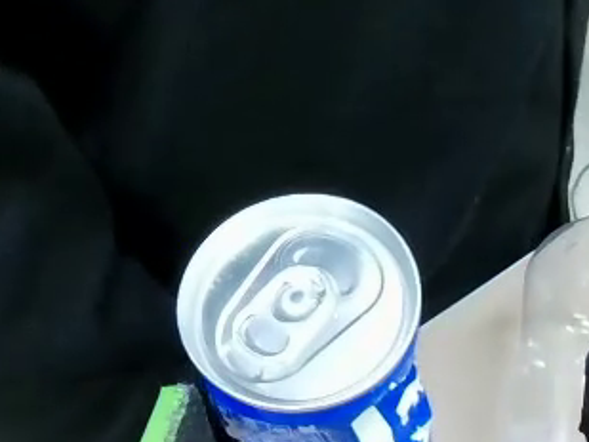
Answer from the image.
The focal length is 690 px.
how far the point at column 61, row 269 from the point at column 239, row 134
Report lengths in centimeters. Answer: 7 cm
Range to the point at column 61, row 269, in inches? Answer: 8 in
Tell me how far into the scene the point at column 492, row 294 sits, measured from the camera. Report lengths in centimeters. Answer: 28 cm
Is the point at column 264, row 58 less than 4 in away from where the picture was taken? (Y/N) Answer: N
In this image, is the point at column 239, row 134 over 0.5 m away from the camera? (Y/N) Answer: N
